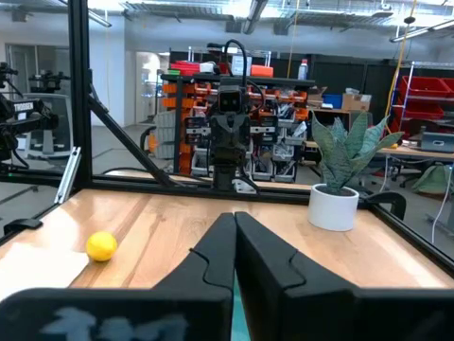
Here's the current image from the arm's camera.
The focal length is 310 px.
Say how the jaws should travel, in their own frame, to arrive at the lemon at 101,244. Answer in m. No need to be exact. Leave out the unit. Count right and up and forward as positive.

[-0.16, -0.20, 0.28]

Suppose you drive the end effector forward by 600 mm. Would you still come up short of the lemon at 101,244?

no

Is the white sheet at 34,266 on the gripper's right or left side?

left

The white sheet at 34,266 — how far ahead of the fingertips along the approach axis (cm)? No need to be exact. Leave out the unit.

25

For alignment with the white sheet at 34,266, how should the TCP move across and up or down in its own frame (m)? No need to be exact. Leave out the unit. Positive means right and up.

[-0.24, -0.21]

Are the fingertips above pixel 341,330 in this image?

yes

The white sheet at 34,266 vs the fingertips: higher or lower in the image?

lower

